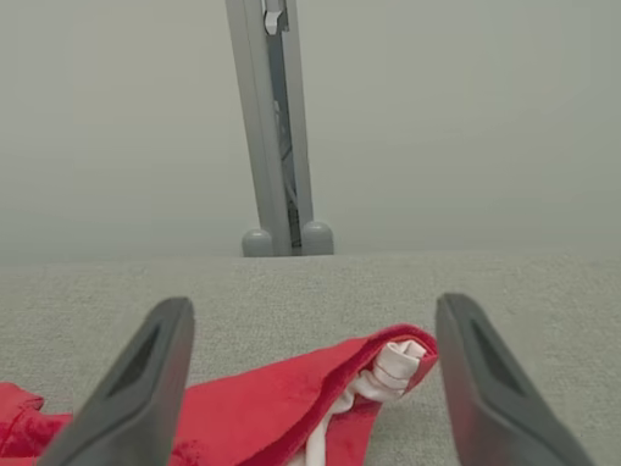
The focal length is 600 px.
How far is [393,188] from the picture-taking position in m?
0.720

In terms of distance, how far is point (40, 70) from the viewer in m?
0.664

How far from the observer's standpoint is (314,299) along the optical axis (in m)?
0.379

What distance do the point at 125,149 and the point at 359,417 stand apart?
543mm

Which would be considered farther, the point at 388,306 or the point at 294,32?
the point at 294,32

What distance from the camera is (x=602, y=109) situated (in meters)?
0.652

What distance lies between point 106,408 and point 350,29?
23.96 inches

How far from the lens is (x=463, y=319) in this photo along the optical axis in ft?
0.308

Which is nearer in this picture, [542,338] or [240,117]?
[542,338]

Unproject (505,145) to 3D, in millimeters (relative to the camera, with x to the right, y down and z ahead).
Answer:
(218, -97, 681)

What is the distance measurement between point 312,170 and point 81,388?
0.454 metres

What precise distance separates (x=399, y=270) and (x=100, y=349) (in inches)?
7.78

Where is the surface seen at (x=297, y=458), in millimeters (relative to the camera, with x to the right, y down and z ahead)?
(-5, 84, 221)

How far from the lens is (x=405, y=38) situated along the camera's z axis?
0.635m

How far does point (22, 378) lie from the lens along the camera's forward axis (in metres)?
0.321

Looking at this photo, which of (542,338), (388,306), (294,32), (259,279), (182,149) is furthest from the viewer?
(182,149)

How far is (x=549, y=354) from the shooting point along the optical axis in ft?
1.022

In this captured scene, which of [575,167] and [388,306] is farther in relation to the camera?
[575,167]

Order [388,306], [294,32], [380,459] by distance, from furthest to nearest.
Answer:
1. [294,32]
2. [388,306]
3. [380,459]

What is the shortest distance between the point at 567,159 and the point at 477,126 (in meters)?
0.111

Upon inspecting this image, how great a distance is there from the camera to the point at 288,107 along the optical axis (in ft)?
2.239

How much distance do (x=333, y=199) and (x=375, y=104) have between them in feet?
0.415

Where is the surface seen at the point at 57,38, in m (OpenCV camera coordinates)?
(-0.270, -0.207, 0.648)
